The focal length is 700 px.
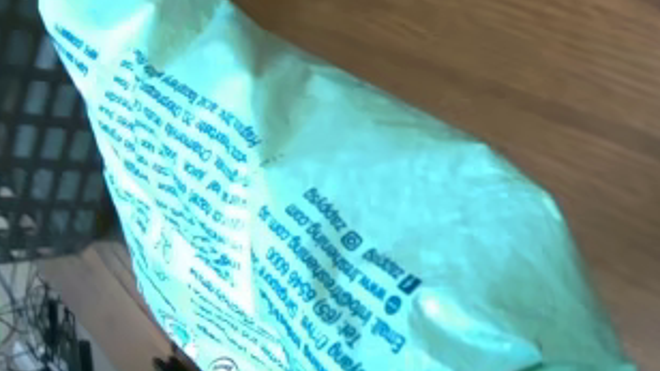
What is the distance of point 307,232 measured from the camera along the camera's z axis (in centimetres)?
8.5

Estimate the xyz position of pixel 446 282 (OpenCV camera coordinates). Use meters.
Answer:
(0.013, 0.010, 0.075)

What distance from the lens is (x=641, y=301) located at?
316 mm

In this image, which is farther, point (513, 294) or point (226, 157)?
point (226, 157)

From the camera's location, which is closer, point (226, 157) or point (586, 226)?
point (226, 157)

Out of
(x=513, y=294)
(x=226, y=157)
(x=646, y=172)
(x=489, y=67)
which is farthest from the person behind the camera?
(x=489, y=67)

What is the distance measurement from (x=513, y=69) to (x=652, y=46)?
7.9 cm

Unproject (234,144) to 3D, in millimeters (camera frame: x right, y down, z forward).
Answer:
(-13, -6, 96)

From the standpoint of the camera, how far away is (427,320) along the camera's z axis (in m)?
0.073

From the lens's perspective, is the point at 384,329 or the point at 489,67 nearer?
the point at 384,329

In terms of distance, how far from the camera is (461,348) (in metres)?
0.071

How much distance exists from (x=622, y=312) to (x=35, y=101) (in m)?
0.448

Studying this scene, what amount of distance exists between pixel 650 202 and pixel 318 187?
0.899 ft

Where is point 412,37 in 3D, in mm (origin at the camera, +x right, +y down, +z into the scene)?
(53, -93, 432)

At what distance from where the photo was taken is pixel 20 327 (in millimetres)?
2936

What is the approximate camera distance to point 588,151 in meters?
0.341

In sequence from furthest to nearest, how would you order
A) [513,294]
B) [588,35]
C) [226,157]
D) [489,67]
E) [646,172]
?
[489,67] → [588,35] → [646,172] → [226,157] → [513,294]

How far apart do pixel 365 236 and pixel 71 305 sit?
726 mm

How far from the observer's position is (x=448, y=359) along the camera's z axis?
0.070m

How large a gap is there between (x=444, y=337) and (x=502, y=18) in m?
0.342

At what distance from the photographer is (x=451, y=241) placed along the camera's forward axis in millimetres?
79

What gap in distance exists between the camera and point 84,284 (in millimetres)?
728
